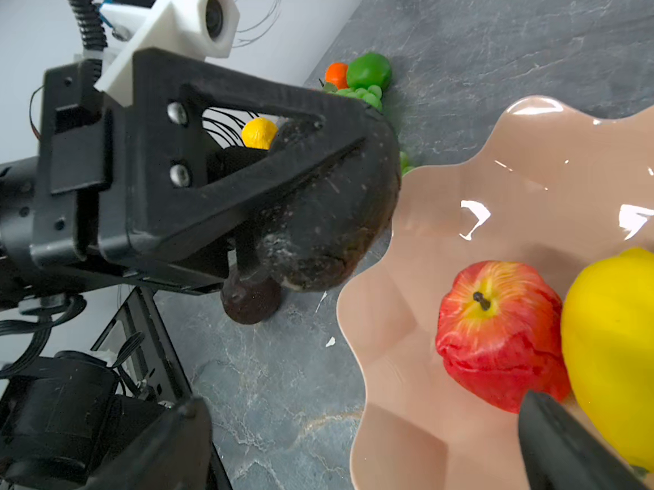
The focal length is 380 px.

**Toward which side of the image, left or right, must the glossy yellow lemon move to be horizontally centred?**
left

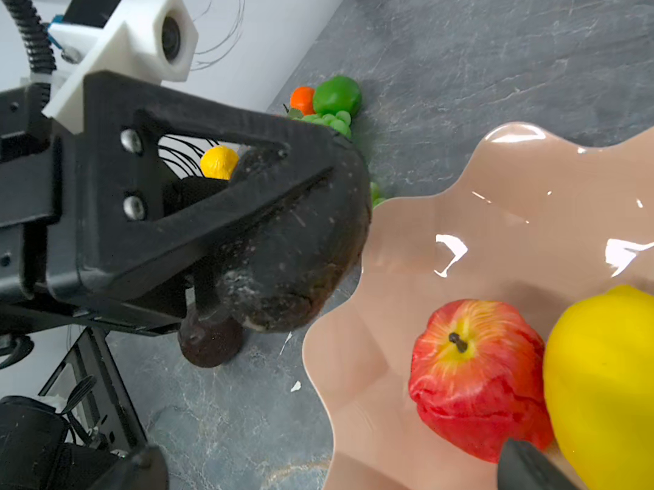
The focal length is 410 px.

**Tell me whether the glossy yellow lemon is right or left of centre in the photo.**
right

